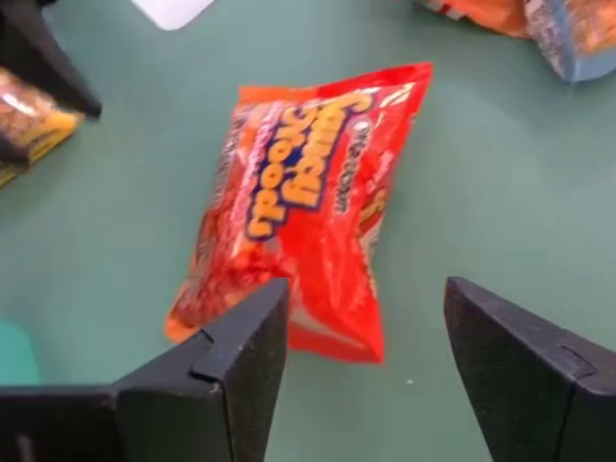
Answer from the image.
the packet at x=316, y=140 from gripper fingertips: 0.111 m
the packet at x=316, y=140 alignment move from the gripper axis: 0.022 m left; 0.027 m up
